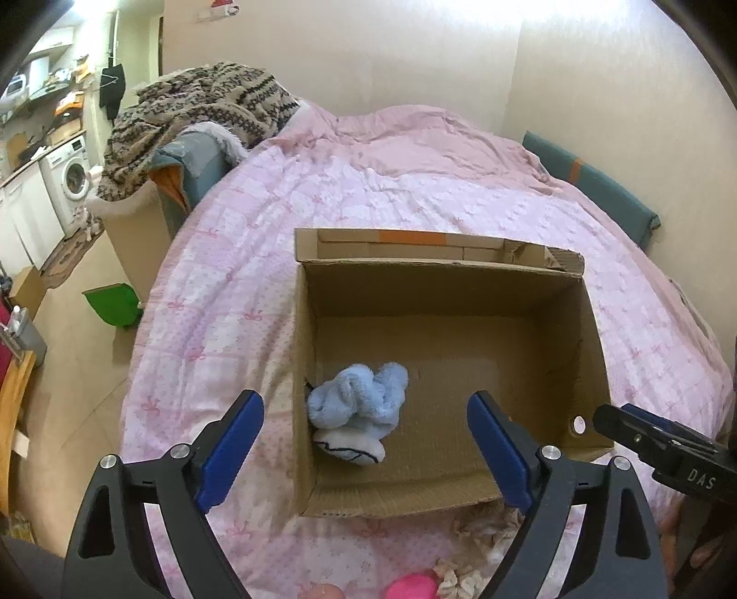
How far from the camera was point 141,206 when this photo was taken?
1.629 ft

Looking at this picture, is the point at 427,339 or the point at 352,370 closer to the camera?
the point at 352,370

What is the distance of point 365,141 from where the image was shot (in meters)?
1.116

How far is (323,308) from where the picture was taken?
284 mm

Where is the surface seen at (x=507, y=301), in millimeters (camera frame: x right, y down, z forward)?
(157, -13, 285)

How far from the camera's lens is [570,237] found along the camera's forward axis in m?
0.651

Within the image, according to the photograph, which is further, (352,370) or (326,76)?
(326,76)

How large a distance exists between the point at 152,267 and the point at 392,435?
83.3 cm

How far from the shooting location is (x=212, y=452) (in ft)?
0.223

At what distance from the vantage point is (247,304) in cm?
35.5

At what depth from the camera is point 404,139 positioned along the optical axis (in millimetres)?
1140

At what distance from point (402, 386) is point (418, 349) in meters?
0.077

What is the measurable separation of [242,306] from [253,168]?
368 millimetres

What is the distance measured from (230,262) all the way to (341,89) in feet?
4.553

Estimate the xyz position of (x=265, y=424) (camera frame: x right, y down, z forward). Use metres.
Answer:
(-0.103, 0.114, 0.263)

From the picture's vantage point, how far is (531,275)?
233mm

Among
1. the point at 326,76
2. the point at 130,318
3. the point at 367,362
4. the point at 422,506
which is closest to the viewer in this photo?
the point at 422,506
